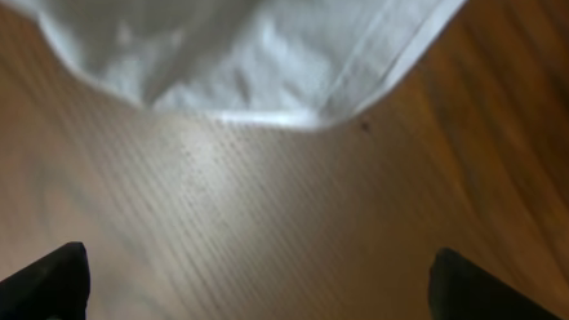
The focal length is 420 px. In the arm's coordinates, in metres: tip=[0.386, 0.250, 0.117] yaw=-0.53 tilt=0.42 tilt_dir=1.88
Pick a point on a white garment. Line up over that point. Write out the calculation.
White garment: at (250, 9)
Where the gripper would land: (339, 159)
Offset right in the image ≈ -0.049 m
Offset up in the image ≈ 0.076 m
Image right, in the arm's axes = (cos(yaw), sin(yaw)) = (cos(-0.53), sin(-0.53)) = (0.863, -0.506)
Image up, in the arm's axes = (-sin(yaw), cos(yaw)) = (0.506, 0.863)
Move = offset right × image right + offset up × image up = -0.049 × (0.863, -0.506) + 0.076 × (0.506, 0.863) = (-0.004, 0.090) m
New position = tip + move = (0.386, 0.250) + (-0.004, 0.090) = (0.382, 0.340) m
Distance to move = √((-0.004)² + 0.090²) = 0.090 m
Already lined up (within 0.02 m)? 0.090 ≥ 0.02, so no
